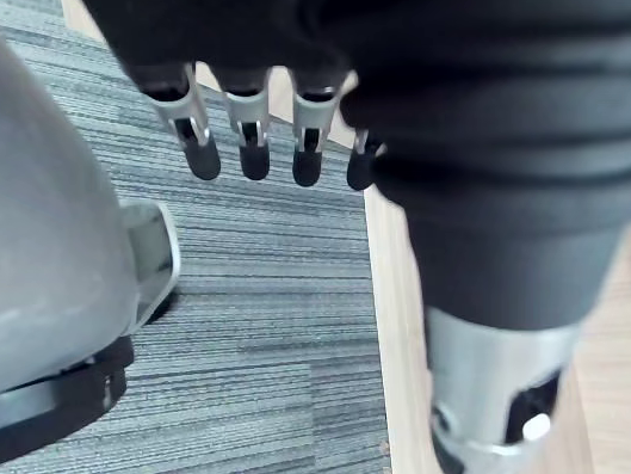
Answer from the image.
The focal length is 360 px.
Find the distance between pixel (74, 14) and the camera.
0.360 metres.
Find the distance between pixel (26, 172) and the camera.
0.064 metres.
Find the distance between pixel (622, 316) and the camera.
0.534 metres.
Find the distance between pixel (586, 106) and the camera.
0.038 metres.
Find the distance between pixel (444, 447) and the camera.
0.067 metres.
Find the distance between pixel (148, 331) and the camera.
0.393 metres.
